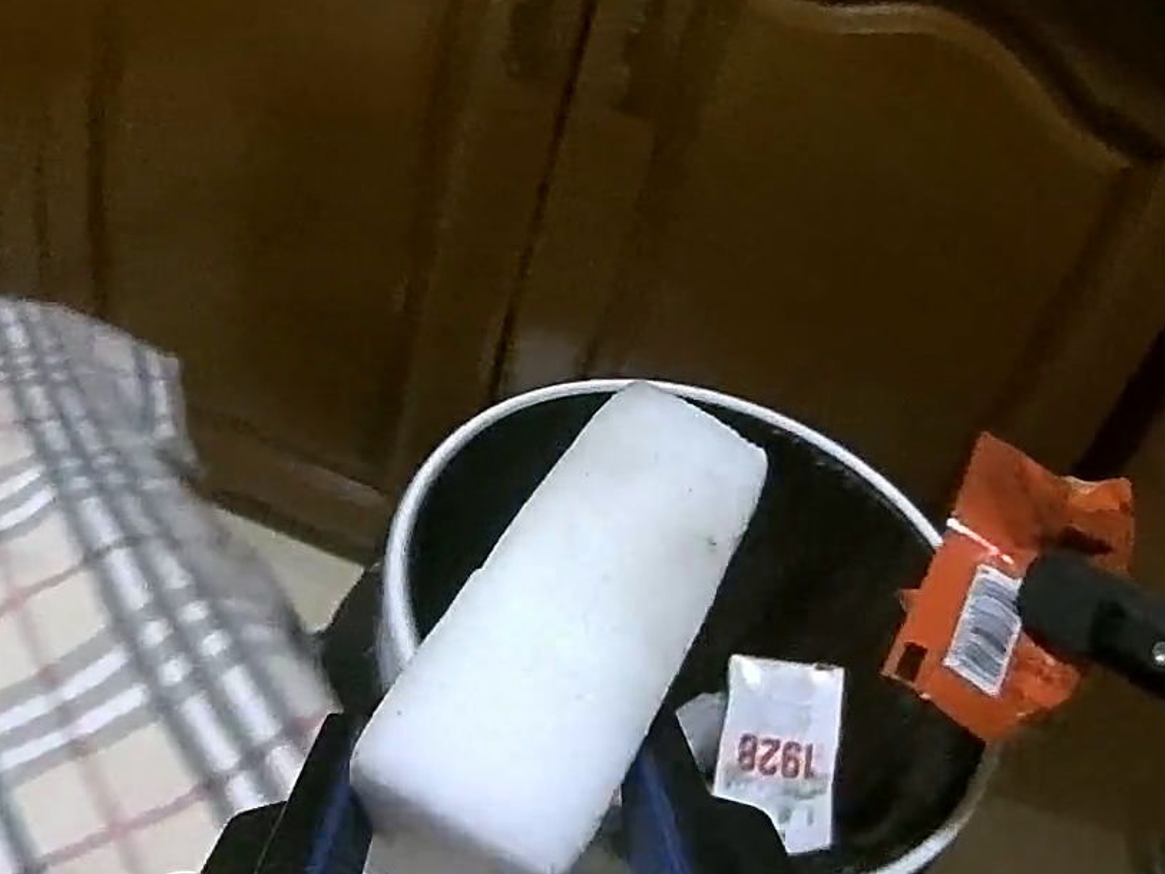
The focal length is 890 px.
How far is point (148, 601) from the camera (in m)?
0.232
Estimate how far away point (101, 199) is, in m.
0.700
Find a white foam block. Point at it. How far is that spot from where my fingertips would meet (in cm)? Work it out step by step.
Where the fingertips would meet: pixel (489, 744), depth ≈ 13.1 cm
White foam block: pixel (489, 768), depth ≈ 9.6 cm
Ahead = object depth - fingertip depth = 9.6 - 13.1 = -3.5 cm
Right of the fingertips ≈ 0.0 cm
Down from the fingertips ≈ -0.6 cm
Straight-line distance = sqrt(ahead^2 + right^2 + down^2) = sqrt((-3.5)^2 + 0.0^2 + (-0.6)^2) = 3.6 cm
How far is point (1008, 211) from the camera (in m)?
0.489
